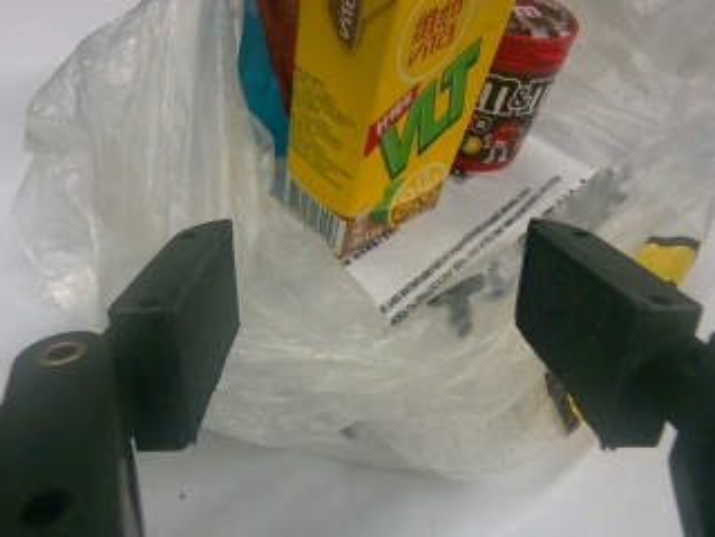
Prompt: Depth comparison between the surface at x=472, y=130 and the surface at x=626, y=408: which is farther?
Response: surface at x=472, y=130

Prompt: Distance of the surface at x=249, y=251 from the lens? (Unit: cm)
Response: 16.2

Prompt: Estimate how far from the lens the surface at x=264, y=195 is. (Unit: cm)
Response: 17.5

